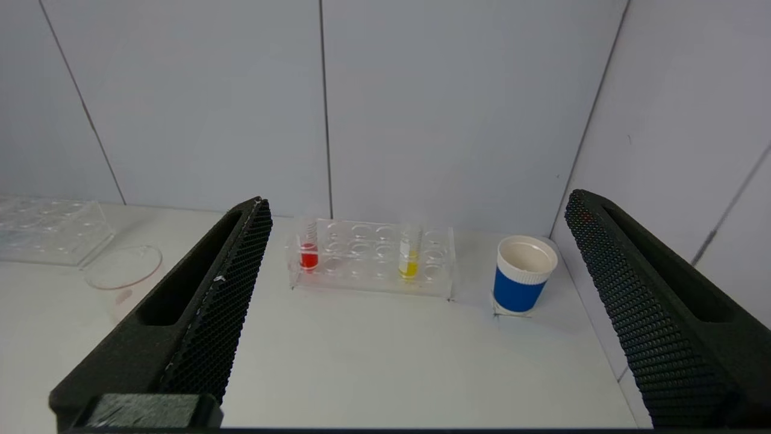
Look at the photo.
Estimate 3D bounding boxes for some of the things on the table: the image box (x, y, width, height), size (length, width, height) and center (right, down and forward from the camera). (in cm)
clear plastic tube rack: [286, 218, 169, 81]; [25.1, 15.3, 10.0]; [-1.5, 2.4, 61.1] cm

